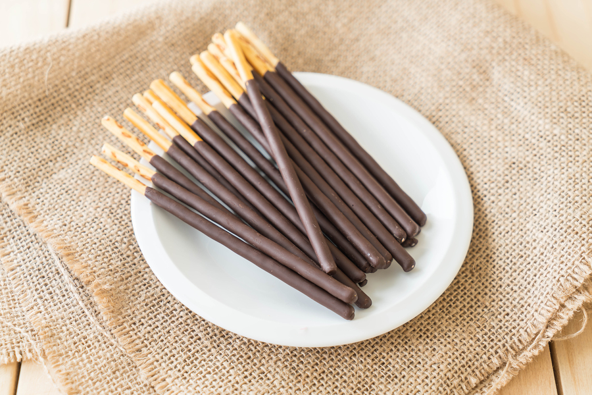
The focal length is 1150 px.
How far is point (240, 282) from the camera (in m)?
0.52
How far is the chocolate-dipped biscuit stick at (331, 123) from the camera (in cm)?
54.8
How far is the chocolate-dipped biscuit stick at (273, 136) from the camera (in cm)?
52.9
